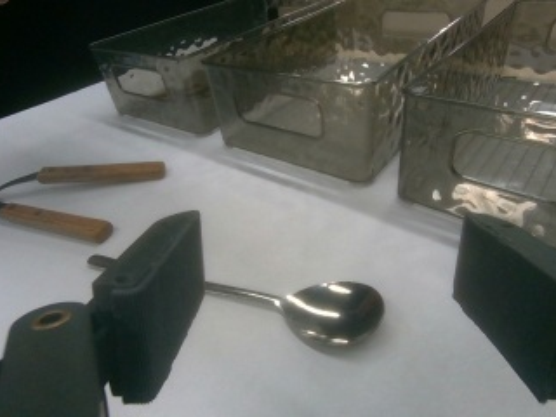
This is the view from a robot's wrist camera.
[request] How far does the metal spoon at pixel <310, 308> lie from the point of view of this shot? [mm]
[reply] Around 180 mm
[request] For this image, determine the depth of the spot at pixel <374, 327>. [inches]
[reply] Around 6.7 in
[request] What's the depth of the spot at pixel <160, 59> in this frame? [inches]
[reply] Around 13.4 in
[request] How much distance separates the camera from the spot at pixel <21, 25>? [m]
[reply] Around 0.569 m
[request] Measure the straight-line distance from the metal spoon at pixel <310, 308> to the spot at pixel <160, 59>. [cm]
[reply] Around 27.0 cm
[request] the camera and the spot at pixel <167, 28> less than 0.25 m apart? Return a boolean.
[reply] False
